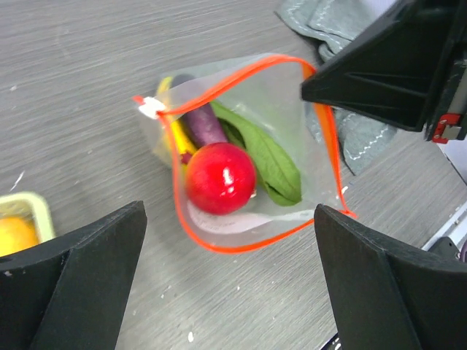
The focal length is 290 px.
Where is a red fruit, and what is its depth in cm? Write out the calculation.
Position in the image: (221, 174)
Edge pixels: (204, 210), (236, 146)
Size in pixels = √((236 - 204)² + (210 - 146)²) = 72 px
True size ≈ 7.6 cm
Depth = focal length × true size / size in pixels = 290 × 7.6 / 72 = 30.6 cm
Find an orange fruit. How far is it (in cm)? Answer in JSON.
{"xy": [18, 236], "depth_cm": 26.3}
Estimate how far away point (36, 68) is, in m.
0.374
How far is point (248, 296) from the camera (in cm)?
36.8
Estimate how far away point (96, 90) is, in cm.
39.0
